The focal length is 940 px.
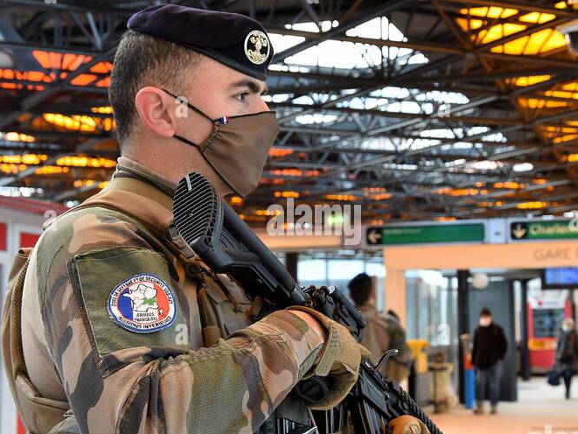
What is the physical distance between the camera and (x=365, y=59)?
17.3 metres

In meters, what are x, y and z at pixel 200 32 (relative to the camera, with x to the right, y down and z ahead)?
(-0.15, -0.30, 1.57)

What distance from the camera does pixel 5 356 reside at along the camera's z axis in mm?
1562

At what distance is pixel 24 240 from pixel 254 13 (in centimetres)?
829

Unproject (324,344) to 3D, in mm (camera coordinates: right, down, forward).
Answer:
(53, 189, 1382)

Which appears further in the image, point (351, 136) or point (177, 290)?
point (351, 136)

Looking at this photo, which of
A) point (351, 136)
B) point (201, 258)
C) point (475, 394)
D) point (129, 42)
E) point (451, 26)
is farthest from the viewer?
point (351, 136)

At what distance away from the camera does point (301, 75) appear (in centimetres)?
1634

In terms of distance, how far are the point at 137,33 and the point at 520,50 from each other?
16596 mm

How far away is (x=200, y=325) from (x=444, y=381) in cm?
1818

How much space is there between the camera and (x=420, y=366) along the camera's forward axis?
700 inches

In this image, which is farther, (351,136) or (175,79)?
(351,136)

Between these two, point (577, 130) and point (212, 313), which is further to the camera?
point (577, 130)

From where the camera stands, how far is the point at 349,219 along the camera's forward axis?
94.1 ft

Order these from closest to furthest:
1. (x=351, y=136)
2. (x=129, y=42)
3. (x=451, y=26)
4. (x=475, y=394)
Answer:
1. (x=129, y=42)
2. (x=451, y=26)
3. (x=475, y=394)
4. (x=351, y=136)

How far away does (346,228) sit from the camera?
17.4 metres

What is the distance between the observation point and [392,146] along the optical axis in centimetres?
2568

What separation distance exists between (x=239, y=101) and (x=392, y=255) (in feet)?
52.8

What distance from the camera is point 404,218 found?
37932mm

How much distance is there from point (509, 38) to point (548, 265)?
4.18 m

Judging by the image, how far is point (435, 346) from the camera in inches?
767

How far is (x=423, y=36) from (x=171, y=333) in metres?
16.0

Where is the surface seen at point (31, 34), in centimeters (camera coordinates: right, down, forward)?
(-475, -335, 1763)
